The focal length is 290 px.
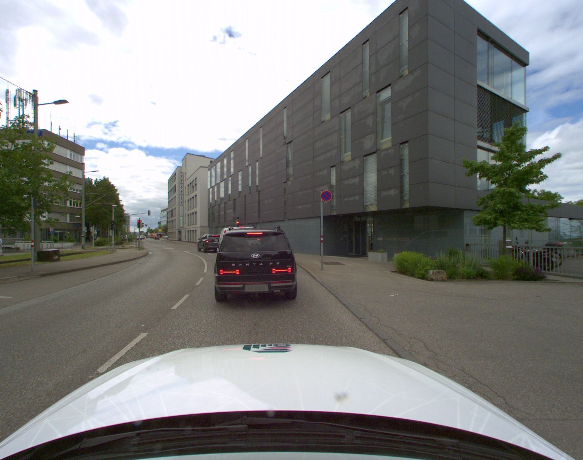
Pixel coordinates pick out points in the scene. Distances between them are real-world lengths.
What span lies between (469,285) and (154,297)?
8.74 m

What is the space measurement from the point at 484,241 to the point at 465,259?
7907 mm

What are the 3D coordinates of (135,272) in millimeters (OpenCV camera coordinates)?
(-7047, 1891, 12523)

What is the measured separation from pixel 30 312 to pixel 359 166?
16.1m

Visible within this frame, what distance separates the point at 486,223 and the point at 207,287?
11.1 metres

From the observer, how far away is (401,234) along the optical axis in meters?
18.9

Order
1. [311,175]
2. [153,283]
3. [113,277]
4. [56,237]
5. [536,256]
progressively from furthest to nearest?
[56,237], [311,175], [536,256], [113,277], [153,283]

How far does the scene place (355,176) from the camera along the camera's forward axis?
17890 millimetres

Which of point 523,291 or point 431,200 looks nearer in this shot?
point 523,291

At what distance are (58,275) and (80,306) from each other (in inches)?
266

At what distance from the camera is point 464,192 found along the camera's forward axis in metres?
15.6

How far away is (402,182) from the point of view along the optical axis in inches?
597

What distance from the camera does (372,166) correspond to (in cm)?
1691

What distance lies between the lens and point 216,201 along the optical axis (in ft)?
147

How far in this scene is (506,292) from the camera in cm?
790

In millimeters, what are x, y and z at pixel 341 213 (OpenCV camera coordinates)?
(3077, -1033, 18908)

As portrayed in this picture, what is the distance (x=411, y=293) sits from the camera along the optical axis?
7340 mm

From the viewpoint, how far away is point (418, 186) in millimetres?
14232

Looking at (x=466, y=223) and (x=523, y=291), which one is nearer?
(x=523, y=291)

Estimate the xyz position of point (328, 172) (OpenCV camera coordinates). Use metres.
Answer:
(2.39, -3.80, 20.06)

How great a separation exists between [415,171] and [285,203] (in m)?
12.7

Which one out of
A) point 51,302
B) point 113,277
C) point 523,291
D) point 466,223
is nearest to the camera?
point 51,302
